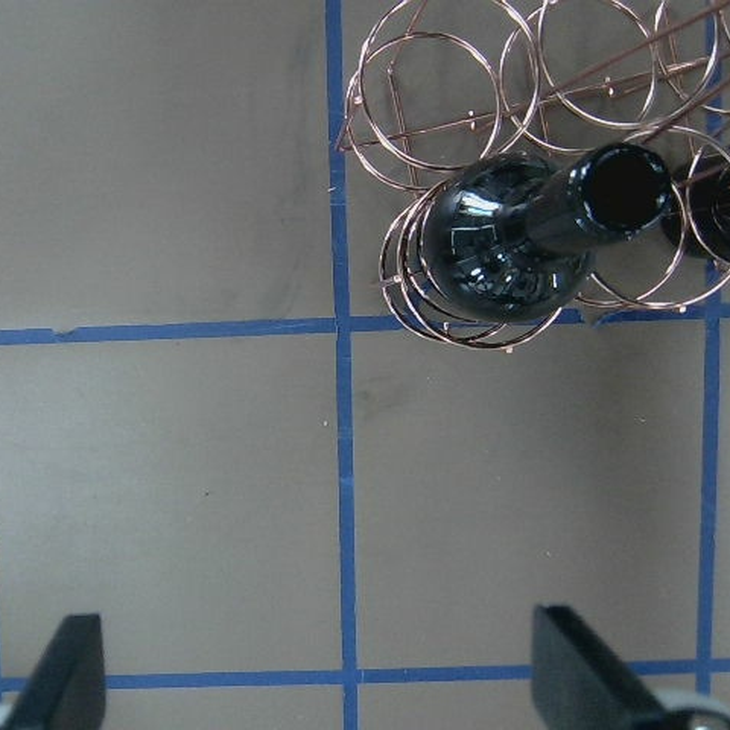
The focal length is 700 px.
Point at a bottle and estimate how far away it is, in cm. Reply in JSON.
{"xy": [516, 231], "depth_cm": 26.3}
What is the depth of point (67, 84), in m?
0.45
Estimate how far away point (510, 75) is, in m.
0.44
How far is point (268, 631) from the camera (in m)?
0.47
